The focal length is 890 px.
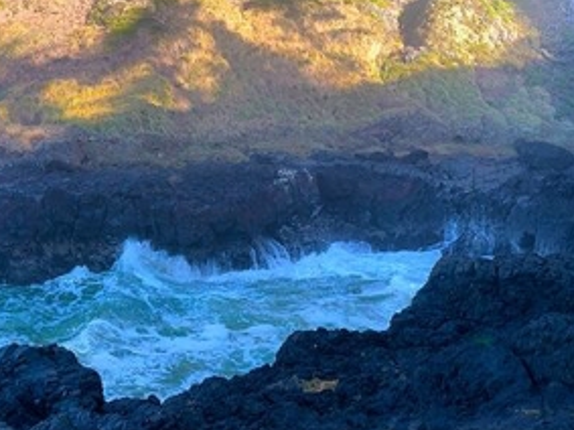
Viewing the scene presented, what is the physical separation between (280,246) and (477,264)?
439 inches

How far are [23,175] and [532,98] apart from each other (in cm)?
2384

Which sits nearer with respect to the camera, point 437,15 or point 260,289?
point 260,289

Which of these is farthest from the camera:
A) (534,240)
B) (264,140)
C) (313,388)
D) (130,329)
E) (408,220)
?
(264,140)

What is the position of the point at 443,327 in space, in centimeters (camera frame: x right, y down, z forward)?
(217, 157, 1223)

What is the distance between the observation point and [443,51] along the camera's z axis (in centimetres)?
4131

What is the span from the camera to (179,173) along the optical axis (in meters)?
27.1

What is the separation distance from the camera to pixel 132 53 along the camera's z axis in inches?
1396

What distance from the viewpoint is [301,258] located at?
2430 centimetres

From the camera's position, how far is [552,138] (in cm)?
3681

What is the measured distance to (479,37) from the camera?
4332 centimetres

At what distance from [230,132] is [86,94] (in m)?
5.23

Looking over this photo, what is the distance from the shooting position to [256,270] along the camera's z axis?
76.7ft

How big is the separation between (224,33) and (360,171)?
12.5 metres

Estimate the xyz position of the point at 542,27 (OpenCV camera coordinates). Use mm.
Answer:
(13990, -10369, 47358)

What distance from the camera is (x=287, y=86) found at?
121 feet

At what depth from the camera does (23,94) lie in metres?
34.1

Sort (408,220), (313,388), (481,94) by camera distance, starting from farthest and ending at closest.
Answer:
(481,94)
(408,220)
(313,388)

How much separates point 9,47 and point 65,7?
282 centimetres

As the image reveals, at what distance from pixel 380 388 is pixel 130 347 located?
7.85m

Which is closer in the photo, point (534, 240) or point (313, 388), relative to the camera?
point (313, 388)

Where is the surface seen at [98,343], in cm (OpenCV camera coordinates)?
(-341, 239, 1743)
